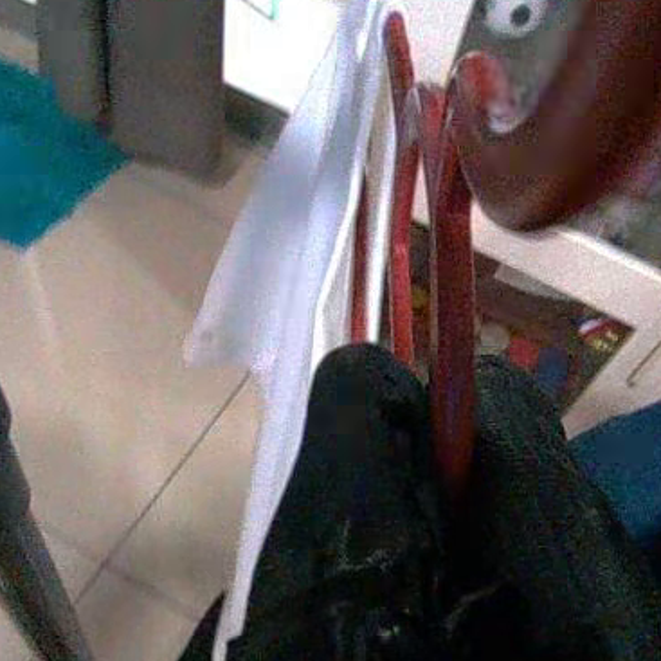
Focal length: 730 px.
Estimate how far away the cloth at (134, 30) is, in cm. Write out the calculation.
Actual size ≈ 26.6 cm
Edge pixels: (38, 30), (220, 30)
Size in the image = 220 − 38 = 182 px
Distance from the camera = focal length × actual size ÷ size in the image = 730 × 26.6 ÷ 182 = 106.7 cm
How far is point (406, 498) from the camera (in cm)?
6.4
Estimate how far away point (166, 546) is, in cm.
89.7
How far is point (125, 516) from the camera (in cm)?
90.7
